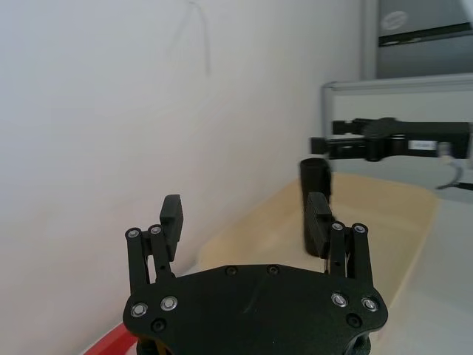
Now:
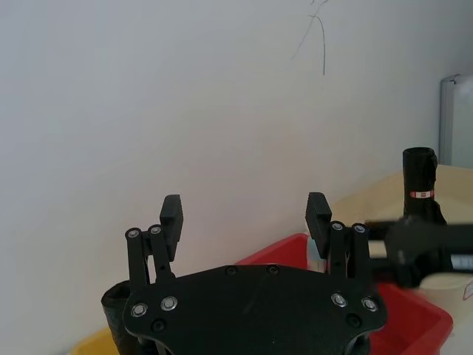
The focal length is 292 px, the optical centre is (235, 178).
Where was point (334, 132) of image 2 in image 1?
[225, 141]
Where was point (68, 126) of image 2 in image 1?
out of view
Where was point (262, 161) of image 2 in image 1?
[139, 182]
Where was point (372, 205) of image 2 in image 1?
[270, 218]
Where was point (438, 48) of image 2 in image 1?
[318, 55]
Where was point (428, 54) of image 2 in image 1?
[310, 60]
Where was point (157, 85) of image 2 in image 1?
out of view
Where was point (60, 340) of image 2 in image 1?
out of view
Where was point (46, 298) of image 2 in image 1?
out of view
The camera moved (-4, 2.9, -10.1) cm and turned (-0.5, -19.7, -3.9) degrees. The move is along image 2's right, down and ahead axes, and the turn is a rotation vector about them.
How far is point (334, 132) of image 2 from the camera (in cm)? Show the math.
Match in image 1: (225, 141)
Lens distortion: small
Without the rotation = (225, 141) rotated by (0.5, 19.7, 3.9) degrees = (331, 139)
Parallax in y = 139 - 132 = 7 px, too small to triangulate
Estimated depth ~ 62.3 cm
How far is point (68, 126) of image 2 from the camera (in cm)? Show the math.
Match in image 1: out of view, so can't triangulate
Estimated depth ~ 36.2 cm
